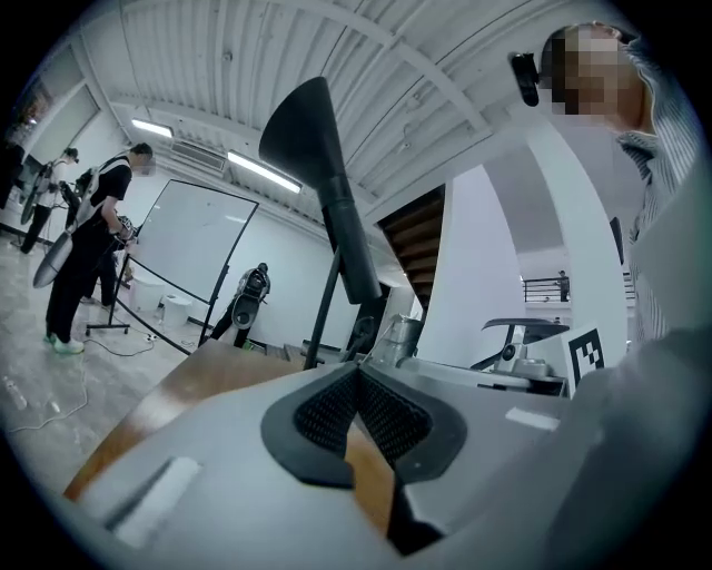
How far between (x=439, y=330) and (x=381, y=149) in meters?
2.077

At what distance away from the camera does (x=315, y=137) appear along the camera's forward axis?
0.166m

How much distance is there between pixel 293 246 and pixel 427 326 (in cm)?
341.0

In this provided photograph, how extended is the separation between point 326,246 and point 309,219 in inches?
29.59

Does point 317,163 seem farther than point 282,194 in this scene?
No

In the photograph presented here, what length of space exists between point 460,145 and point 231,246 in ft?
7.553

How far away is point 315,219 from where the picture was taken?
12.642 feet

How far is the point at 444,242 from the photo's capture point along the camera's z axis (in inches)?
53.33

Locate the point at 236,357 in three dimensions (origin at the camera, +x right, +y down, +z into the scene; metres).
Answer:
(-0.582, 0.363, 0.670)

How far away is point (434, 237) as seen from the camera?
2.556 metres

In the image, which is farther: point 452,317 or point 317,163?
point 452,317

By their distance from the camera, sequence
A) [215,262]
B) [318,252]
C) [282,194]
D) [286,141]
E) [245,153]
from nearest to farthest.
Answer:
[286,141], [215,262], [245,153], [282,194], [318,252]

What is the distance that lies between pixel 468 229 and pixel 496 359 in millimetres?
1108

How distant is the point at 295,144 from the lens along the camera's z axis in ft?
0.539

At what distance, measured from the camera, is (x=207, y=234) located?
1.111 meters

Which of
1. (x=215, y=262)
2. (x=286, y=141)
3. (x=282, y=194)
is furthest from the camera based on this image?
(x=282, y=194)

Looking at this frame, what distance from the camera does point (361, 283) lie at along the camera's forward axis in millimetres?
208

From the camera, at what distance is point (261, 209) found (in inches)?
130.23

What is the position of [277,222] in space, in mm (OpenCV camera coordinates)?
(-1833, -1405, 3544)

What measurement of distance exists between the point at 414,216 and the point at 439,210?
0.430m

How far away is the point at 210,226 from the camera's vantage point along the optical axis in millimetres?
1128

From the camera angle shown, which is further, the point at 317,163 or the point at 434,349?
the point at 434,349

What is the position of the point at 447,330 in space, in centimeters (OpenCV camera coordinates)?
(68.8, 35.9, 116.1)
